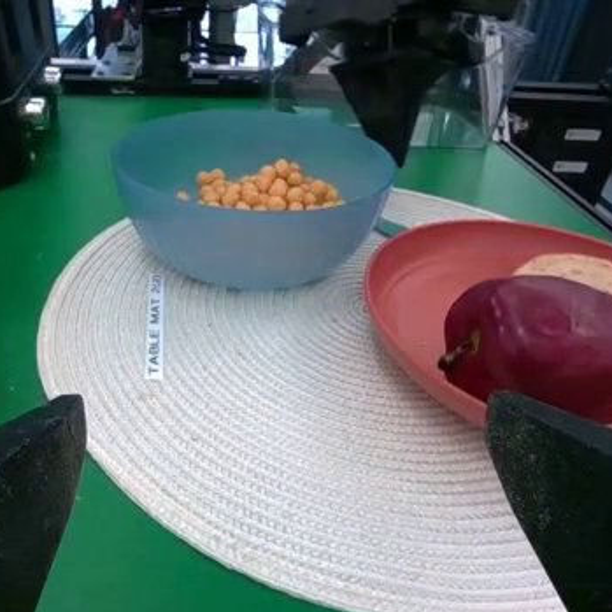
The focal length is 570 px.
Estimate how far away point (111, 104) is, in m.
0.648
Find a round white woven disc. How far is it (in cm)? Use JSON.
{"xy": [286, 453], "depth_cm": 24.9}
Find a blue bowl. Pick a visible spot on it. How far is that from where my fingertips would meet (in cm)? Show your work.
Where the fingertips would meet: at (287, 420), depth ≈ 11.0 cm
Blue bowl: at (235, 248), depth ≈ 30.3 cm
Forward = object depth - fingertip depth = 30.3 - 11.0 = 19.3 cm
Right of the fingertips ≈ -1.0 cm
Down from the fingertips ≈ -5.8 cm
Total distance = √(forward² + right² + down²) = √(19.3² + (-1.0)² + (-5.8)²) = 20.2 cm
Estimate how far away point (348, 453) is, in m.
0.250
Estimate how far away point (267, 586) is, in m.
0.201
